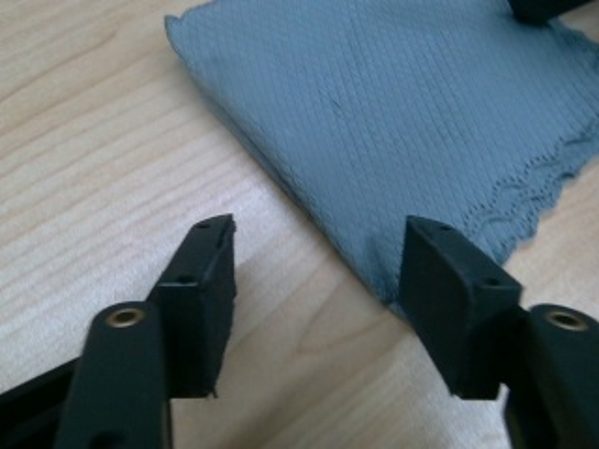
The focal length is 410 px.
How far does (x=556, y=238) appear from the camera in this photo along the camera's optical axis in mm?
123

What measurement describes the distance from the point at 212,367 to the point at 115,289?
50 millimetres

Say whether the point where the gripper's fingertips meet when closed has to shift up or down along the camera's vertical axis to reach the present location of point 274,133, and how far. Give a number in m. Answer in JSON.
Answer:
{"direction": "up", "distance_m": 0.036}

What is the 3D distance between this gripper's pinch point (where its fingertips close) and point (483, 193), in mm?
55

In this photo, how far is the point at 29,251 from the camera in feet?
0.366

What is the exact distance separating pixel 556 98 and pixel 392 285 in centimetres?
9.4

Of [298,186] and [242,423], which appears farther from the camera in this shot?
[298,186]

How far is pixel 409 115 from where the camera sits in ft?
0.441

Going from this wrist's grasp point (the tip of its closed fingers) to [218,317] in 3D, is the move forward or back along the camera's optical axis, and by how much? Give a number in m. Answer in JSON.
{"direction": "back", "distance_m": 0.035}

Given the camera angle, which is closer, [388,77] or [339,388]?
[339,388]

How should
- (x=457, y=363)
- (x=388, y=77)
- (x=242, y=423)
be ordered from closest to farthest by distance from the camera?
1. (x=457, y=363)
2. (x=242, y=423)
3. (x=388, y=77)

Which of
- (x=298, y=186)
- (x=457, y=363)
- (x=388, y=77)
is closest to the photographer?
(x=457, y=363)

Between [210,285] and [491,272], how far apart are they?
0.162 ft

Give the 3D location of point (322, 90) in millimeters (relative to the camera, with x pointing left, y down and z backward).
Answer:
(-8, -45, -136)

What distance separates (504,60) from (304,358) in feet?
0.407

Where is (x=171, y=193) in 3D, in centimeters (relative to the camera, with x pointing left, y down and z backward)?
(3.9, -0.9, -12.1)

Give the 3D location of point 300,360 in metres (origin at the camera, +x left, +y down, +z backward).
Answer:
(0.000, 0.035, -0.105)

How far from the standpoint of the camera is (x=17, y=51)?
14.0 cm

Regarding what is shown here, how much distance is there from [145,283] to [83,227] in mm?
26

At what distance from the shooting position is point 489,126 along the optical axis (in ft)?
0.442

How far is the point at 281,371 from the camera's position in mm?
103

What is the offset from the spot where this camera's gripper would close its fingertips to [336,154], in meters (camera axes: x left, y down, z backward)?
(-0.006, -0.028, -0.003)

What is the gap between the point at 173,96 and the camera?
136 millimetres

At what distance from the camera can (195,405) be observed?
9.9 centimetres

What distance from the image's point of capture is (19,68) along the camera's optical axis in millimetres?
137

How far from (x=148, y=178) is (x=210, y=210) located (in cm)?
2.2

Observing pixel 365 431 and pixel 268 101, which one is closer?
pixel 365 431
